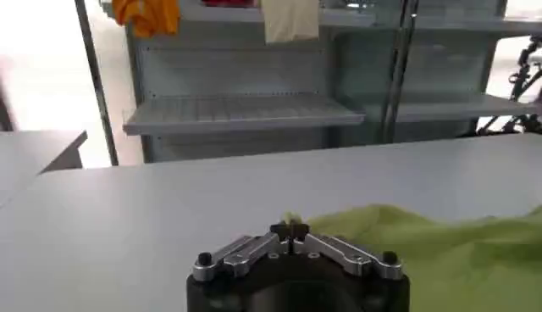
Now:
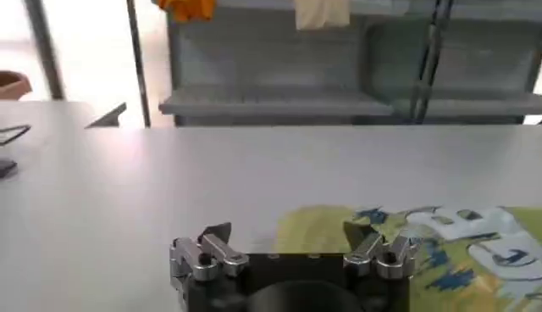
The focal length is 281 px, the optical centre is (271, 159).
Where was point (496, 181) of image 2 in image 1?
[478, 209]
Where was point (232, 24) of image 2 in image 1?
[197, 33]
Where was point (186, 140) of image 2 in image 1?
[160, 181]
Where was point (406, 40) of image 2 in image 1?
[373, 49]
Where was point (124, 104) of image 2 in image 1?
[84, 133]
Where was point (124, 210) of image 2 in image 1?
[96, 293]
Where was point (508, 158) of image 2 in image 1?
[482, 178]
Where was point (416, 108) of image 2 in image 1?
[386, 115]
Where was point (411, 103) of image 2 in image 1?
[381, 110]
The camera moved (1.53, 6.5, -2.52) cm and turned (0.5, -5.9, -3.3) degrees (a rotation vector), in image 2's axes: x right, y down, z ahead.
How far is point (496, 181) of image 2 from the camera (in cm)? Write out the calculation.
Match in image 1: (478, 209)
Lens distortion: small
Without the rotation = (478, 209) rotated by (-0.5, 5.9, 3.3) degrees = (523, 230)
Shift in y = 230 − 181 = 49 px
Pixels from centre = 230 − 159 = 71 px
Depth = (focal length × move down − pixels from centre × move ahead) ÷ shift = (281 × 6.5 − 71 × (-2.52)) ÷ 49 = (1826.5 − (-178.92)) ÷ 49 = 2005.42 ÷ 49 = 40.9 cm
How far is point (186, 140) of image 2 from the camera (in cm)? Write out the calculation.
Match in image 1: (160, 181)
Lens distortion: small
Without the rotation = (160, 181) rotated by (-0.5, 5.9, 3.3) degrees = (191, 177)
Shift in y = 177 − 140 = 37 px
Pixels from centre = 177 − 159 = 18 px
Depth = (focal length × move down − pixels from centre × move ahead) ÷ shift = (281 × 6.5 − 18 × (-2.52)) ÷ 37 = (1826.5 − (-45.36)) ÷ 37 = 1871.86 ÷ 37 = 50.6 cm
